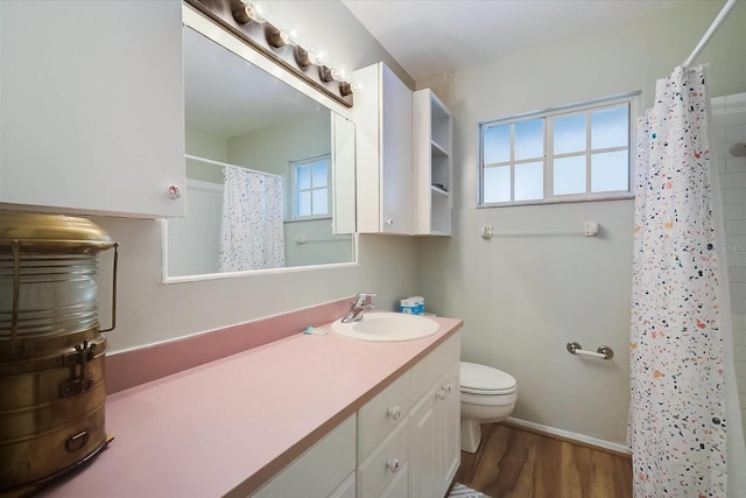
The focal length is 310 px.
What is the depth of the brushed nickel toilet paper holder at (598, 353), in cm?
186.2
